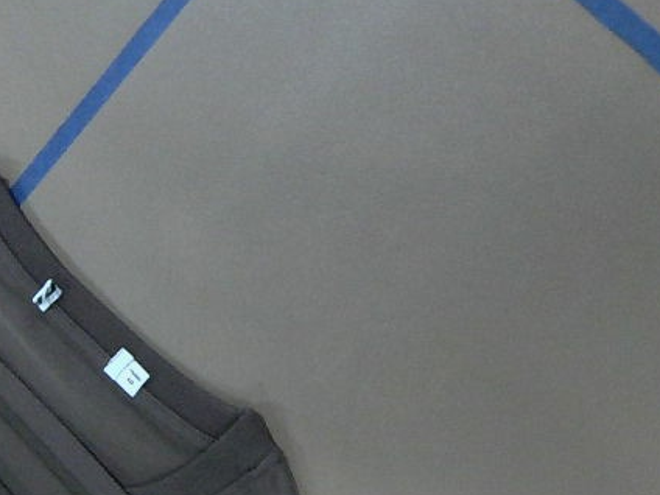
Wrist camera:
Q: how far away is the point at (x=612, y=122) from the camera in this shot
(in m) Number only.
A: 0.261
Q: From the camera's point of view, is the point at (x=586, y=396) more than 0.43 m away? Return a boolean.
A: False
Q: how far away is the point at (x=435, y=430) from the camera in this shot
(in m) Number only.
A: 0.278
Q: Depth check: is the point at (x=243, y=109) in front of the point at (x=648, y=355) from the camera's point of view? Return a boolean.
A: False
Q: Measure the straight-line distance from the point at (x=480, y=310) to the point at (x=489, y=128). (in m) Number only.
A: 0.069
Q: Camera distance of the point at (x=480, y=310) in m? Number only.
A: 0.273
